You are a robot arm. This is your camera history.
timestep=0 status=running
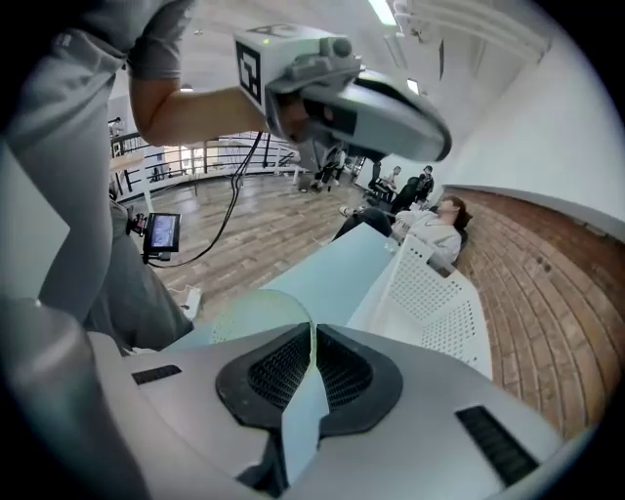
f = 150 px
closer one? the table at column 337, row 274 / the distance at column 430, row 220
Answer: The table
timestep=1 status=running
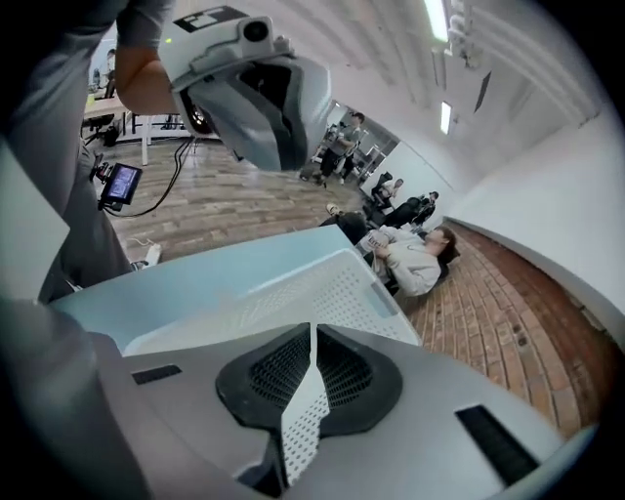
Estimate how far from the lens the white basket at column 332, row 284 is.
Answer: About 0.353 metres
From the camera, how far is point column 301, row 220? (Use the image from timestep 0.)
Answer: About 2.185 metres
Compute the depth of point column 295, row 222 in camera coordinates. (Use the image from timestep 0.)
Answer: About 2.075 metres
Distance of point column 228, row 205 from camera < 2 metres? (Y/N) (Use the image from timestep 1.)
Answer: Y
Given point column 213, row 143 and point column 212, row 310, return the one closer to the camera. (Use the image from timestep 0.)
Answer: Point column 212, row 310
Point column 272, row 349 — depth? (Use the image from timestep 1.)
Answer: About 0.069 metres
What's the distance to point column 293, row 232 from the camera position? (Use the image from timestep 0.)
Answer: About 1.898 metres
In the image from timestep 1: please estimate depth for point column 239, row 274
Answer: About 0.378 metres
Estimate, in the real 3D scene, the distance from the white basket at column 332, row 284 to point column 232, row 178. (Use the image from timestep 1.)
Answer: About 2.123 metres
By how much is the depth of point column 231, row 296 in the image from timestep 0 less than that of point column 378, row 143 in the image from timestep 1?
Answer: 2.417 metres
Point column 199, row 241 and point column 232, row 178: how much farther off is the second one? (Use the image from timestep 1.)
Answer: About 0.669 metres
